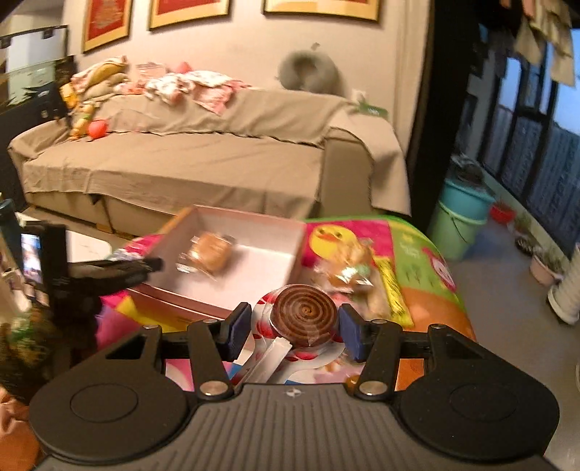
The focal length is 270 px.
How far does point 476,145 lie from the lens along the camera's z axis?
121.13 inches

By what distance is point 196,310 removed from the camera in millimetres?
280

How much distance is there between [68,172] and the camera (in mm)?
1083

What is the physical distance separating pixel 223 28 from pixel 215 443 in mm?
1948

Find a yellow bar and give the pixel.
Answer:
(393, 294)

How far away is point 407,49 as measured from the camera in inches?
33.87

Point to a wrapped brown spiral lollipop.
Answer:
(305, 314)

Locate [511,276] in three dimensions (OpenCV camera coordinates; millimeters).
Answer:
(1457, 216, 1376)

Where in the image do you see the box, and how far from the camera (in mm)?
[231, 217], 439 mm

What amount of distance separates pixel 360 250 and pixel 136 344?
348mm

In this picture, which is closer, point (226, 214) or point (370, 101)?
point (226, 214)

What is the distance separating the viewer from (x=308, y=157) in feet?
3.800

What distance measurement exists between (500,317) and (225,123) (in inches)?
73.77

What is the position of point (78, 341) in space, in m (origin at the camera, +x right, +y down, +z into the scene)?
(-0.236, 0.106, 0.210)

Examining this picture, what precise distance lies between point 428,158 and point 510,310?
0.973 meters

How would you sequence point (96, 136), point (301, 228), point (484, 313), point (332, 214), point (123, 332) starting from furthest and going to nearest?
point (96, 136) > point (484, 313) > point (332, 214) > point (301, 228) > point (123, 332)

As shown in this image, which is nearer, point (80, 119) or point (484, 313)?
point (484, 313)

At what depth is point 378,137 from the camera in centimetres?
81.4

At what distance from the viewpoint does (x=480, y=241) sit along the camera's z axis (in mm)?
1685

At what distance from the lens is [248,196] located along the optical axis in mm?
934

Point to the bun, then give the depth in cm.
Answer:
[212,251], 39.8 cm
